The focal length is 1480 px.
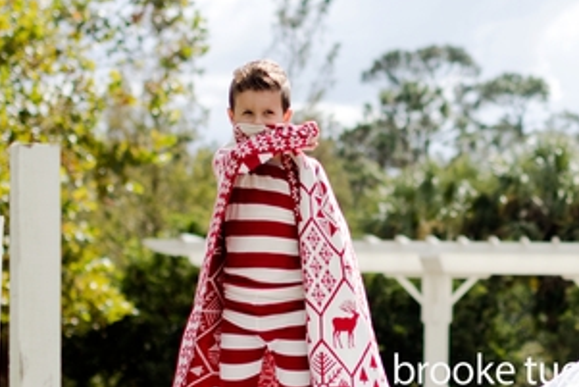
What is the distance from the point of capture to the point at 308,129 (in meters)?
4.89

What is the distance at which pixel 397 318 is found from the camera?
1919 cm

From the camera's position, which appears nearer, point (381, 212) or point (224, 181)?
point (224, 181)

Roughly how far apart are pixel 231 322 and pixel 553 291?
1560 cm

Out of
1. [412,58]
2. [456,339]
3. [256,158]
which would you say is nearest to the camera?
[256,158]

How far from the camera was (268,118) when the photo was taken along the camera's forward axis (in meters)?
4.83

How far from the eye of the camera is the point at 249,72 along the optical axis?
15.8 feet

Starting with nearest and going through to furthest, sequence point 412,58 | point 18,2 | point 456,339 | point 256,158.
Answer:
point 256,158, point 18,2, point 456,339, point 412,58

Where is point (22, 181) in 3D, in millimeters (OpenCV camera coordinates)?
(-693, -28, 3928)

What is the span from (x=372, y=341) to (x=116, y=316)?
974cm

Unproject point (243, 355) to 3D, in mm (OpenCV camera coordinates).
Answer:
(-150, 526, 4812)

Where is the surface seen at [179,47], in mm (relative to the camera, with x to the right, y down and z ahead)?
(-1082, -1450, 14941)

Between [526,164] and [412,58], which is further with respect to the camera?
[412,58]

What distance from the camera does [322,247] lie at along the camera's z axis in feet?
15.9

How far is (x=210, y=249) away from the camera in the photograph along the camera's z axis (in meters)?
4.91

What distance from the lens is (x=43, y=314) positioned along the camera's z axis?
391 cm

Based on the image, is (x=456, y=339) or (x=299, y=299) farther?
(x=456, y=339)

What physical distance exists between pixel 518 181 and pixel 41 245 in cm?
1687

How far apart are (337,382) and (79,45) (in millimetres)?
10463

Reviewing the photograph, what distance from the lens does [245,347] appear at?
4.82m

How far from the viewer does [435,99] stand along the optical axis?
35.1 metres

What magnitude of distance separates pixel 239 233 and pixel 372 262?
33.5 feet

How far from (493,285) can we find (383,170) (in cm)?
1315
